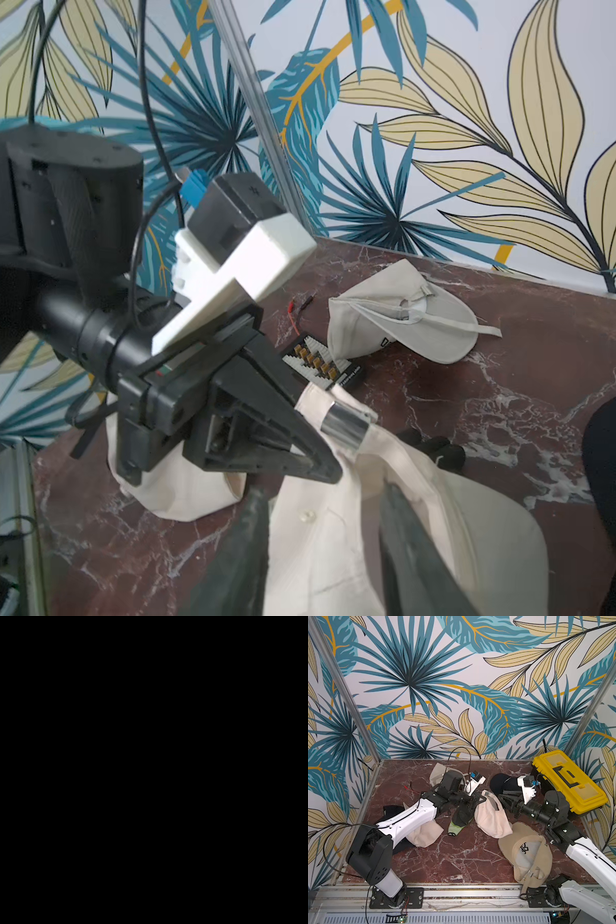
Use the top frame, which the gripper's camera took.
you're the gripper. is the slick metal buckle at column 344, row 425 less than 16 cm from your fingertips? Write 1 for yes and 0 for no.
1
